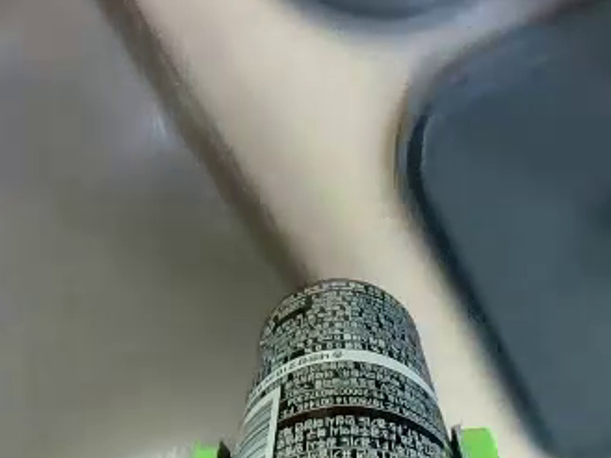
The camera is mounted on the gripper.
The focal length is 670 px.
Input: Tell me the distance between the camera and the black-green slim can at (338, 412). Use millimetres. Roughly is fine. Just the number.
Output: 127
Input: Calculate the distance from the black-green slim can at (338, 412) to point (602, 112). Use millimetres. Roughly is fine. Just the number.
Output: 234
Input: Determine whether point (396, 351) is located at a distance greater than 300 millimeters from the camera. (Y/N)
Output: N.
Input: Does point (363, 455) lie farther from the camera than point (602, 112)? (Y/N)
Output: N.
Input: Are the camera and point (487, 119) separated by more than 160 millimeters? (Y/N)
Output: Y.
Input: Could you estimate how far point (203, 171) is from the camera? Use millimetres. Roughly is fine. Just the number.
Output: 290
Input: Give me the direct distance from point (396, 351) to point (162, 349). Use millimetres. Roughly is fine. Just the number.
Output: 183
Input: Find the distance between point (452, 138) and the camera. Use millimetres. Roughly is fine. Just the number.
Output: 295
